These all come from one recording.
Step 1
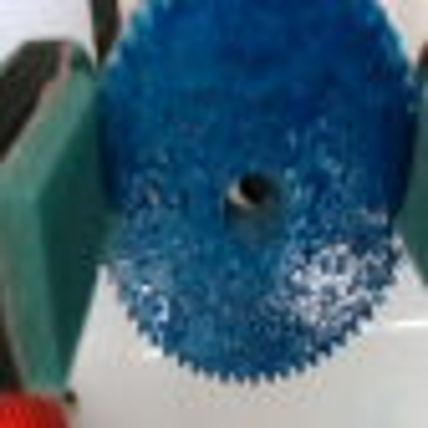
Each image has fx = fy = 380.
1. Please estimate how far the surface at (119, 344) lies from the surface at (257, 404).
about 141 mm
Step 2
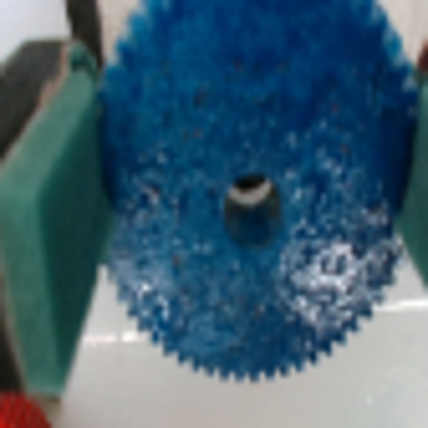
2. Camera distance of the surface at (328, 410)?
about 414 mm
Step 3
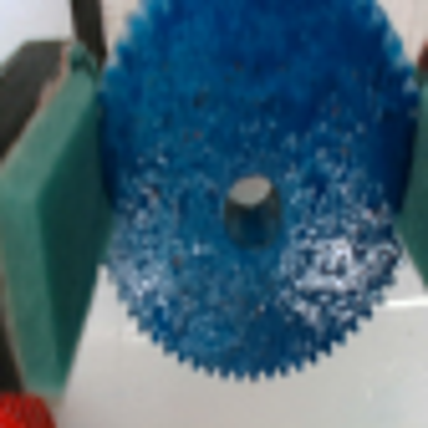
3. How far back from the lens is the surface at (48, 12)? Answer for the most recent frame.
about 336 mm
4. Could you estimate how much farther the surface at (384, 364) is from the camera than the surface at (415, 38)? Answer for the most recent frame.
about 79 mm
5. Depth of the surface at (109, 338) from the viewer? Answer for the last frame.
about 402 mm
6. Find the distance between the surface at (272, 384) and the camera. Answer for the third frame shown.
about 410 mm
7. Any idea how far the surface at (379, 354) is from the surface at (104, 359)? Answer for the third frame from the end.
about 262 mm
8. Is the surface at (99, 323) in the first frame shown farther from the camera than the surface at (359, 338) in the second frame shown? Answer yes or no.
no
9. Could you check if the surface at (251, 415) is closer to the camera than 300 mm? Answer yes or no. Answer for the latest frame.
no
